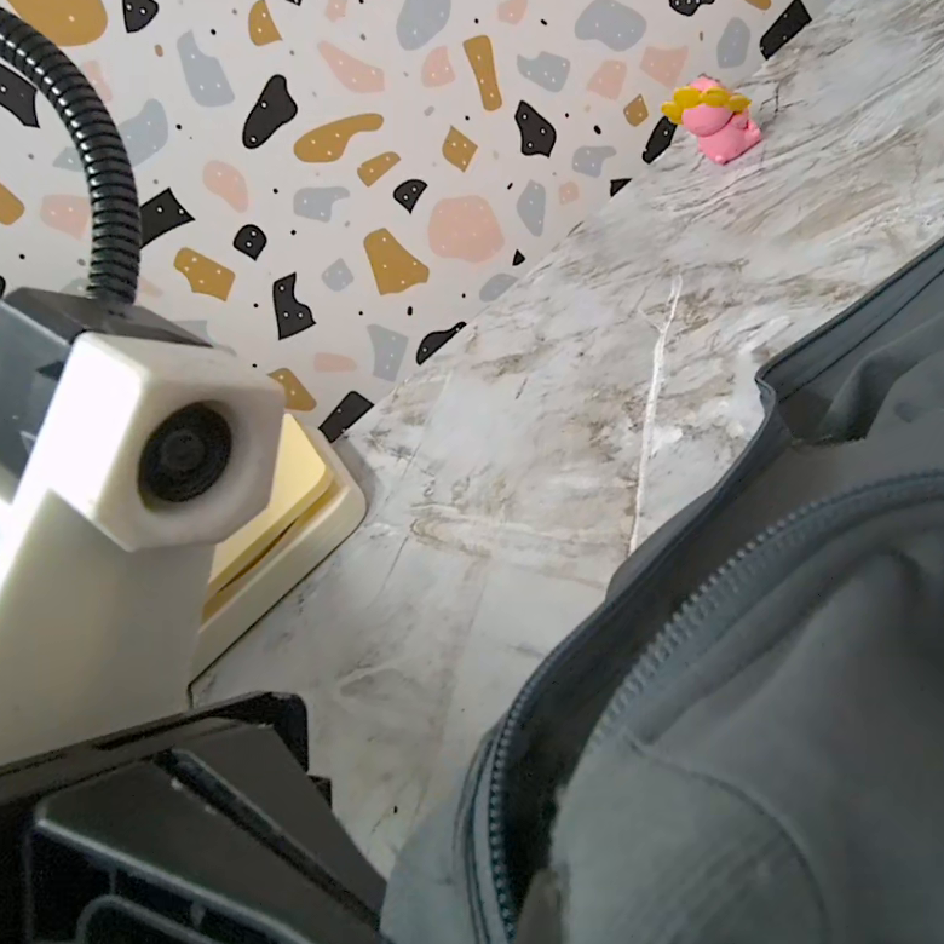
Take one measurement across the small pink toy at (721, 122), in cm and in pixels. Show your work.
True span: about 6.1 cm
Edge pixels: (684, 86), (749, 149)
Apparent span = sqrt((749 - 684)^2 + (149 - 86)^2) = 91 px
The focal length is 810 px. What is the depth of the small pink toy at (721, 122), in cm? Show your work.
Distance from the camera = focal length * true span / apparent span = 810 * 6.1 / 91 = 54.3 cm
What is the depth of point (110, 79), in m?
0.525
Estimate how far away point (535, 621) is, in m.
0.361
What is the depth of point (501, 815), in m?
0.124
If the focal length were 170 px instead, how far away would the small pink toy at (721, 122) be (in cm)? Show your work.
Distance from the camera = focal length * true span / apparent span = 170 * 6.1 / 91 = 11.4 cm
